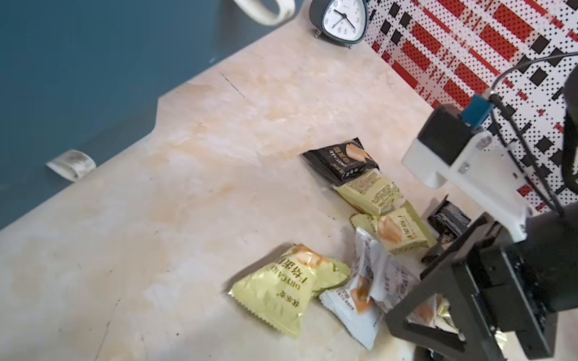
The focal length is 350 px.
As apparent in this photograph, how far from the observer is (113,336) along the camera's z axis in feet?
0.715

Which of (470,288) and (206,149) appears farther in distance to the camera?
(206,149)

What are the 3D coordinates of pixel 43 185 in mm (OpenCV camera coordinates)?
(-149, 4, 246)

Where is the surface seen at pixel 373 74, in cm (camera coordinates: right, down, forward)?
(14.8, -16.9, 59.1)

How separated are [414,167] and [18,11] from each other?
0.201m

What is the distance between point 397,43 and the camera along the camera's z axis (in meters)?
0.691

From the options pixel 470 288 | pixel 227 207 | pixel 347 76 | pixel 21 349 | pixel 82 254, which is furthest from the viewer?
pixel 347 76

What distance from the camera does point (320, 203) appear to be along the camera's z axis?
347 millimetres

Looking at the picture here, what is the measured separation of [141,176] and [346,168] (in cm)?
18.6

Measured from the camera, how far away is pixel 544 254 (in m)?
0.179

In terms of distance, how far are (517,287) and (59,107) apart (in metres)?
0.206

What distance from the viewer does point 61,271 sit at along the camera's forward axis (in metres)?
0.234

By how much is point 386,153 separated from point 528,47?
0.315 metres

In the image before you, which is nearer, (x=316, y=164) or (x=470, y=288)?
(x=470, y=288)

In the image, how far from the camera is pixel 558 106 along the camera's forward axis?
0.504m

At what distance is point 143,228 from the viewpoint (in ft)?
0.887

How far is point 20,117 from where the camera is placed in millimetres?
86

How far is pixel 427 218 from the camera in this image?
387 mm

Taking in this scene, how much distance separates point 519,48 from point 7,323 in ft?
2.213

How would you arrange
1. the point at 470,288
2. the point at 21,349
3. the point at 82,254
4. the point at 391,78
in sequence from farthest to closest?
the point at 391,78 > the point at 82,254 > the point at 21,349 > the point at 470,288

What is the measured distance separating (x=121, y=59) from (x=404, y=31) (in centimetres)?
67.6

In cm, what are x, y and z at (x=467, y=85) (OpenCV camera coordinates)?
(32.9, -16.3, 60.5)

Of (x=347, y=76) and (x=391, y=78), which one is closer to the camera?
(x=347, y=76)
